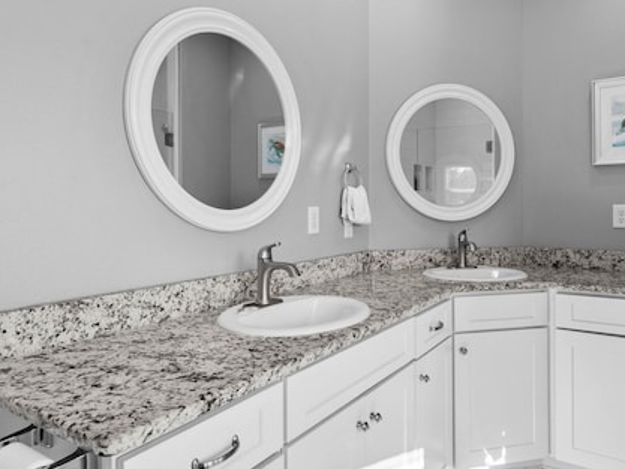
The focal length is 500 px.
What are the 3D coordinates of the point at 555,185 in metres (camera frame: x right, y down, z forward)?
(1.32, -0.27, 2.57)

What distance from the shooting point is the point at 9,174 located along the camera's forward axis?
1.18m

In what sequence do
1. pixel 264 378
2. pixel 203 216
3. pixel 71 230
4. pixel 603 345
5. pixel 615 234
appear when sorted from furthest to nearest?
pixel 615 234
pixel 603 345
pixel 203 216
pixel 71 230
pixel 264 378

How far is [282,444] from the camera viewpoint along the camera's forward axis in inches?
44.9

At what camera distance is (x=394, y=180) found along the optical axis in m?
2.52

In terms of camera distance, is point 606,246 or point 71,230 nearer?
point 71,230

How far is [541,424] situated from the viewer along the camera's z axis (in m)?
2.08

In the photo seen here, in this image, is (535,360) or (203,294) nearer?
(203,294)

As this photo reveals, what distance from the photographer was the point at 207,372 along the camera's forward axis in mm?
1043

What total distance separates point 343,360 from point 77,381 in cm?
63

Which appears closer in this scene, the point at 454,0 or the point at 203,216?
the point at 203,216

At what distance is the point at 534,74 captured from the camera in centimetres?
263

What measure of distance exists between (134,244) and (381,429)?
908 mm

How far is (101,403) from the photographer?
0.89m

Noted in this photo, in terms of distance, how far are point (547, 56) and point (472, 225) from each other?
40.1 inches

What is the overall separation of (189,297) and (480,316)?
3.84 feet

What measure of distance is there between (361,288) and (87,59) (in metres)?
1.22

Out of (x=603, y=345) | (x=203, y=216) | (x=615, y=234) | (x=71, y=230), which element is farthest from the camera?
(x=615, y=234)

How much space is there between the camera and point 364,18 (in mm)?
2482

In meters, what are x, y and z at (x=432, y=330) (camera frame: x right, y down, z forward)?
(0.45, 0.36, 1.84)

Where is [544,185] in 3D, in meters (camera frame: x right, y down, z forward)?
(1.28, -0.27, 2.61)

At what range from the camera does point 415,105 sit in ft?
8.30

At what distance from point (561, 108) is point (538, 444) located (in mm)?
1688
